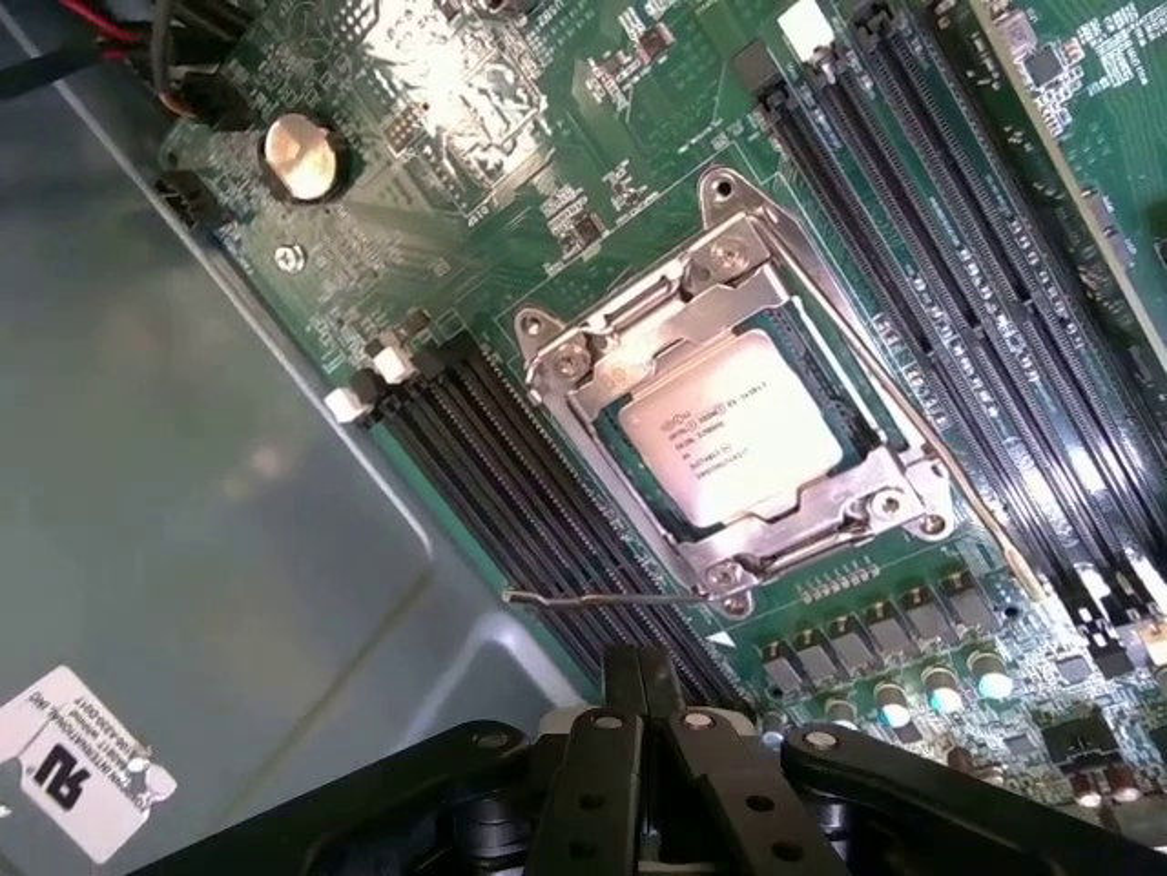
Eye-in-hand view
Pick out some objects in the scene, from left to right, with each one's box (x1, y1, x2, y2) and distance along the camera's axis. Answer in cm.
1. green motherboard: [160, 0, 1167, 805], 17.7 cm
2. silver metal screw: [274, 245, 308, 274], 19.3 cm
3. black RAM slot: [379, 336, 742, 708], 19.9 cm
4. metal CPU socket bracket: [514, 168, 955, 615], 15.5 cm
5. silver metal screw: [554, 343, 591, 380], 17.8 cm
6. black RAM slot: [742, 51, 1103, 630], 14.4 cm
7. black RAM slot: [811, 69, 1132, 580], 14.0 cm
8. cylindrical capacitor: [824, 699, 859, 730], 20.2 cm
9. black RAM slot: [857, 4, 1167, 555], 13.5 cm
10. cylindrical capacitor: [873, 683, 912, 730], 19.2 cm
11. cylindrical capacitor: [923, 666, 963, 714], 18.6 cm
12. cylindrical capacitor: [946, 746, 976, 776], 20.2 cm
13. cylindrical capacitor: [968, 652, 1014, 701], 18.0 cm
14. cylindrical capacitor: [1070, 772, 1103, 808], 18.3 cm
15. cylindrical capacitor: [1103, 763, 1141, 803], 18.0 cm

